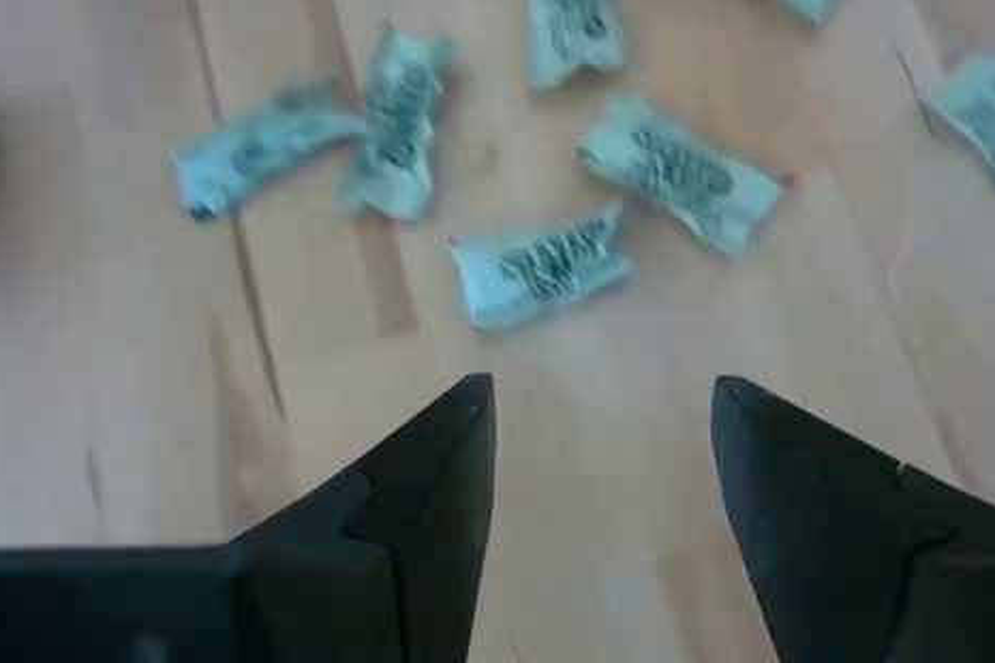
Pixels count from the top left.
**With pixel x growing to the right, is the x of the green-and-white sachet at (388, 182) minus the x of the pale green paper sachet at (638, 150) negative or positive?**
Negative

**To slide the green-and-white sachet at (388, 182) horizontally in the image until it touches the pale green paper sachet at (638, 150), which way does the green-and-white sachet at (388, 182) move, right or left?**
Right

